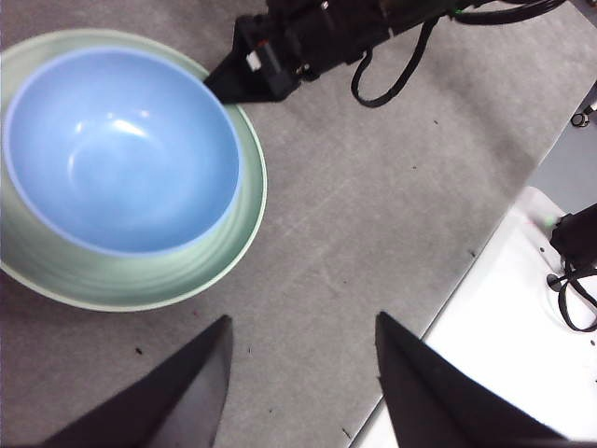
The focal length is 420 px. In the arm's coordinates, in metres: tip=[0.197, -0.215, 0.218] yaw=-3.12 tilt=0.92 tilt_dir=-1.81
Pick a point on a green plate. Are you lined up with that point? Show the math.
Green plate: at (76, 275)
Spot straight below the gripper: (213, 407)
Offset right in the picture ≈ -0.096 m
Offset up in the picture ≈ 0.066 m
Picture right, in the arm's axes = (cos(yaw), sin(yaw)) = (cos(-3.12), sin(-3.12)) = (-1.000, -0.022)
Picture up, in the arm's axes = (-sin(yaw), cos(yaw)) = (0.022, -1.000)
Move = offset right × picture right + offset up × picture up = -0.096 × (-1.000, -0.022) + 0.066 × (0.022, -1.000) = (0.097, -0.064) m
Target = tip + move = (0.197, -0.215) + (0.097, -0.064) = (0.294, -0.279) m
Distance to move = √(0.097² + (-0.064)²) = 0.116 m
Lined up (within 0.02 m)? 0.116 ≥ 0.02, so no
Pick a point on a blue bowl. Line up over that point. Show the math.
Blue bowl: at (121, 148)
Spot straight below the gripper: (213, 407)
Offset right in the picture ≈ -0.087 m
Offset up in the picture ≈ 0.158 m
Picture right, in the arm's axes = (cos(yaw), sin(yaw)) = (cos(-3.12), sin(-3.12)) = (-1.000, -0.022)
Picture up, in the arm's axes = (-sin(yaw), cos(yaw)) = (0.022, -1.000)
Move = offset right × picture right + offset up × picture up = -0.087 × (-1.000, -0.022) + 0.158 × (0.022, -1.000) = (0.090, -0.156) m
Target = tip + move = (0.197, -0.215) + (0.090, -0.156) = (0.287, -0.371) m
Distance to move = √(0.090² + (-0.156)²) = 0.180 m
Lined up to begin with (within 0.02 m)? 0.180 ≥ 0.02, so no
